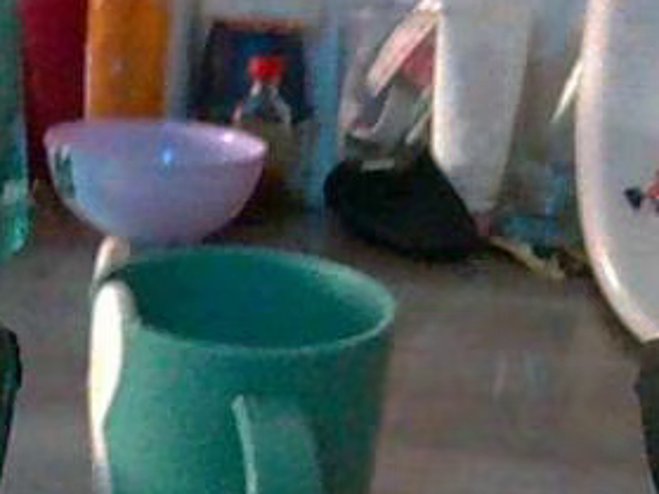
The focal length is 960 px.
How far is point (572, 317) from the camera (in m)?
0.53
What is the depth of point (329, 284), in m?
0.27
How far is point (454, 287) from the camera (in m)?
0.56
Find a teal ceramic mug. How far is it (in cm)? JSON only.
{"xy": [239, 360], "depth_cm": 21.1}
